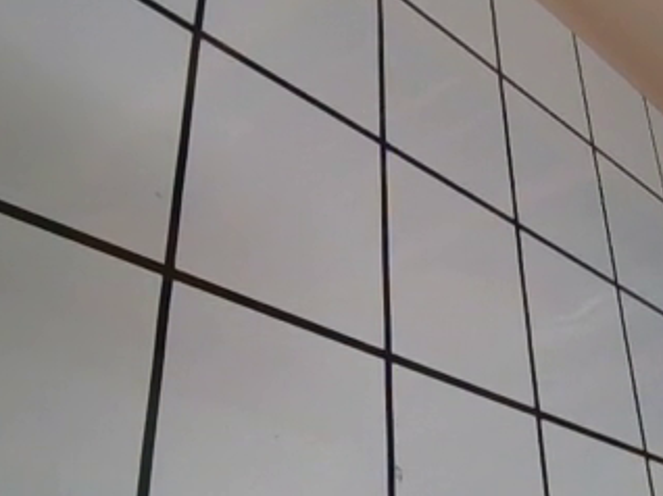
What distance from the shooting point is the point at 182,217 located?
26.9 centimetres

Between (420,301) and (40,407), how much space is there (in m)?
0.174

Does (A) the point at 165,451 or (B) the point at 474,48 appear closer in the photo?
(A) the point at 165,451

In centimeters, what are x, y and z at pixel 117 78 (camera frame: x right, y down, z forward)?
(-7.0, -5.6, 27.1)

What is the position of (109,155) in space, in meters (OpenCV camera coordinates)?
(-0.069, -0.029, 0.257)

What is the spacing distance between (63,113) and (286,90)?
0.106 meters

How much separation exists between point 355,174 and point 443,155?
2.80 inches

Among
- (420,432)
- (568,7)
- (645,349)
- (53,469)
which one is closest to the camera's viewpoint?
(53,469)

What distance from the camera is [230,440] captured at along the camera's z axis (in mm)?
251

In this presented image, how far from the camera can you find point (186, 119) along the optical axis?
0.286 metres

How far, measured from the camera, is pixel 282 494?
10.14 inches

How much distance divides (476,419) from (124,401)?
0.165 metres

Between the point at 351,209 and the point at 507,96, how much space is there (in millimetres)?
180

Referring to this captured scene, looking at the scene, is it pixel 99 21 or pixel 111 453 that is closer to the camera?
pixel 111 453

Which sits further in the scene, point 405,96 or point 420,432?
point 405,96

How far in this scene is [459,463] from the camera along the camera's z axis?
0.324 m

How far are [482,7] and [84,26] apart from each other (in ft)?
0.945

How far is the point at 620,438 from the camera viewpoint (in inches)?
16.63

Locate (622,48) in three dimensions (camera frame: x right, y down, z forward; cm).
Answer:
(22.4, -15.3, 63.4)

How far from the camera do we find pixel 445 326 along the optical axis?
35.0 centimetres

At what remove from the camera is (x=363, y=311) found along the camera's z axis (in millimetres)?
316

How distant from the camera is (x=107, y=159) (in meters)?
0.256

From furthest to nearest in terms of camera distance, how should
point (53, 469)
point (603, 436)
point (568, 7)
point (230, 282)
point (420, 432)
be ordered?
point (568, 7), point (603, 436), point (420, 432), point (230, 282), point (53, 469)
